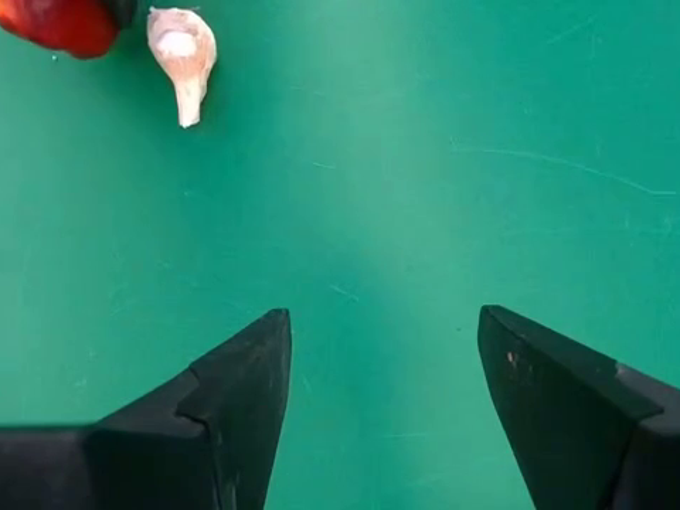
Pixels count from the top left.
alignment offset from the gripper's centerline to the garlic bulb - left 10 cm / up 8 cm
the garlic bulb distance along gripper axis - 20 cm
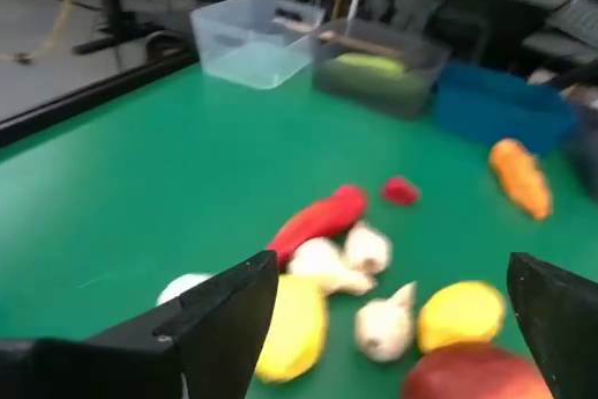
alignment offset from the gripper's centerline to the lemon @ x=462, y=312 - right 6 cm / down 10 cm
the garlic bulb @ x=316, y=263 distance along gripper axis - 15 cm
